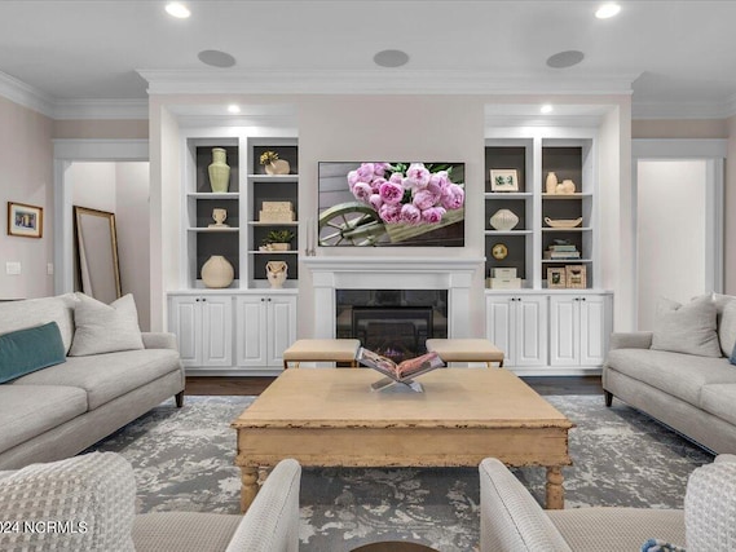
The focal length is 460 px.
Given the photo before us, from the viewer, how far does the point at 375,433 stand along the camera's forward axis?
6.10 ft

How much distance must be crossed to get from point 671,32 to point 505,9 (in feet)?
4.52

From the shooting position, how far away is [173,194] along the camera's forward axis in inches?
184

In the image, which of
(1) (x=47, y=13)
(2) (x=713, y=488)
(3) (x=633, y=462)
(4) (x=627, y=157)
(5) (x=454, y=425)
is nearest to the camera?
(2) (x=713, y=488)

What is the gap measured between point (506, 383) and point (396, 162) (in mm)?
2558

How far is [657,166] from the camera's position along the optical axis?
18.7 ft

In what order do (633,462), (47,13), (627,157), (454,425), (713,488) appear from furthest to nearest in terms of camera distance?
(627,157) > (47,13) > (633,462) > (454,425) > (713,488)

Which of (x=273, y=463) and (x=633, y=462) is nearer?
(x=273, y=463)

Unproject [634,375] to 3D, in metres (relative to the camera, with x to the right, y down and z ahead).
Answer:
(1.78, 0.66, 3.00)

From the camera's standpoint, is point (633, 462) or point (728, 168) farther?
point (728, 168)

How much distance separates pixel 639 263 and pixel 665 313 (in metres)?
2.92

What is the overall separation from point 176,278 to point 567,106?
4188mm

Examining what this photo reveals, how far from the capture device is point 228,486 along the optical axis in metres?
2.21

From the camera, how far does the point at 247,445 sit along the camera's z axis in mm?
1854

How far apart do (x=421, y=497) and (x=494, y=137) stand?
379 centimetres

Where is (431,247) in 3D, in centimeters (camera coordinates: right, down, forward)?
(61, -27, 435)

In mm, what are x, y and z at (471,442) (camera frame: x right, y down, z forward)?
(415, 668, 1826)

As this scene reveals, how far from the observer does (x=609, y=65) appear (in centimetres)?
397

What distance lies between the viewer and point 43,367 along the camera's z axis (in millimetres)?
2733

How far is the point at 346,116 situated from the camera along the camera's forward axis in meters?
4.34

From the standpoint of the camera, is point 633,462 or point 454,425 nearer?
point 454,425

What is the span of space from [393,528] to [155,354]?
2.15 m

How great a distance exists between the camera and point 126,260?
6.23 m
